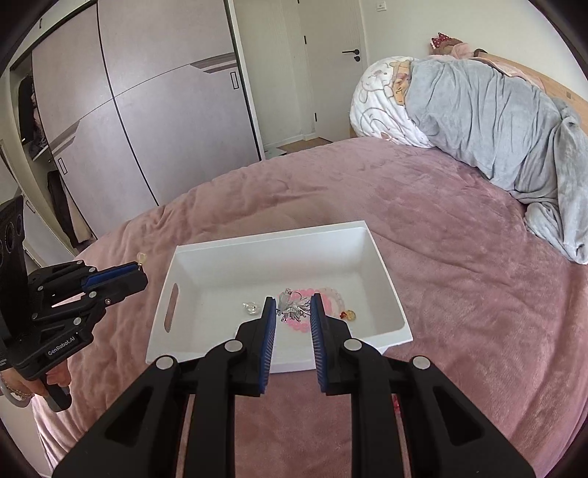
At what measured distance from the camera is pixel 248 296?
359 millimetres

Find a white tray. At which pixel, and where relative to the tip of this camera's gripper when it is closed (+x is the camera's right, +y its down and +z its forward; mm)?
(272,237), offset (-31, -46, 182)

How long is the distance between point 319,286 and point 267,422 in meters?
0.222

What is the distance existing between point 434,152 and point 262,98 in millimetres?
1856

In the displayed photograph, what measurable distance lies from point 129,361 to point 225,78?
5.558ft

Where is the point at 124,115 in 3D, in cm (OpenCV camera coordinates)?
(-114.5, -87.2, 101.7)

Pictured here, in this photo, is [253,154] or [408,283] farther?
[253,154]

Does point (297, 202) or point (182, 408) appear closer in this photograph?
point (182, 408)

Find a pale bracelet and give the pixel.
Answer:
[336, 294]

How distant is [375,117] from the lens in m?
0.722

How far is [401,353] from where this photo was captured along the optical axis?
253mm

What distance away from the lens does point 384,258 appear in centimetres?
38.2

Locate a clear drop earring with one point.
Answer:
(141, 257)

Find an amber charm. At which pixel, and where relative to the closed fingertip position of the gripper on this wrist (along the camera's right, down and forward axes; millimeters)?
[349, 315], offset (82, 68, 187)

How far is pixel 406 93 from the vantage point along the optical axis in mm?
590

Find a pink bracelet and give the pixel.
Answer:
(300, 325)

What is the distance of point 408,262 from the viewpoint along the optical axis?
1.196ft

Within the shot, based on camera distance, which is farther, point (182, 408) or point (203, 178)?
point (203, 178)

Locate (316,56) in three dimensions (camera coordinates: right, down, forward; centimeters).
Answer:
(23.0, -186.3, 166.3)

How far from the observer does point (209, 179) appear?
64.40 inches

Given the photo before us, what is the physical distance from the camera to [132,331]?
307 mm

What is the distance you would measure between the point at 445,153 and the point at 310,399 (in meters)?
0.906
